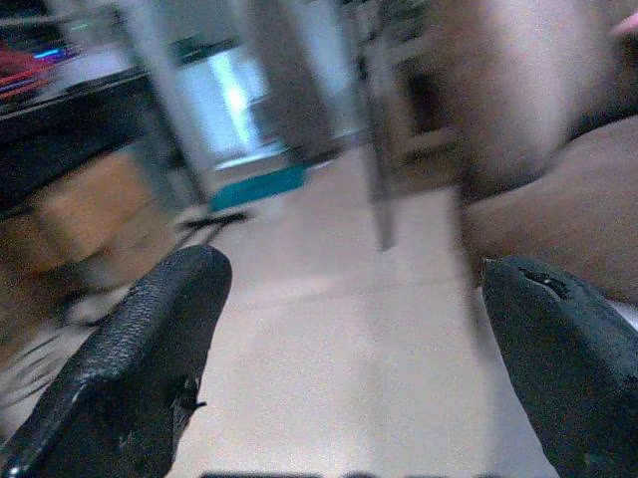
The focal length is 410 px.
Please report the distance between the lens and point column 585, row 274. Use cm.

45.3 cm

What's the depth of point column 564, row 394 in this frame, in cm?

7.1 cm

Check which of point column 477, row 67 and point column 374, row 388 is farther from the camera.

point column 374, row 388

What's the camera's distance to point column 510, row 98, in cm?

55.0 cm

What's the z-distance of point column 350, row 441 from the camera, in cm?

74.9 cm

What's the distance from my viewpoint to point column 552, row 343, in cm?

7.3 cm

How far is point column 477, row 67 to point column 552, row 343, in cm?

56.1 cm

